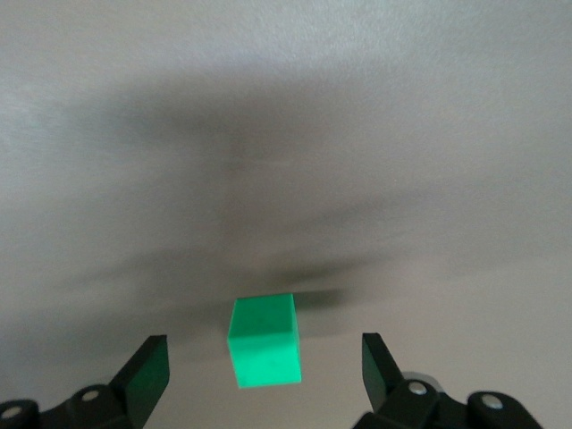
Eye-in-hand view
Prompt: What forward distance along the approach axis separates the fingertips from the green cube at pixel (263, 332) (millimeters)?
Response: 14

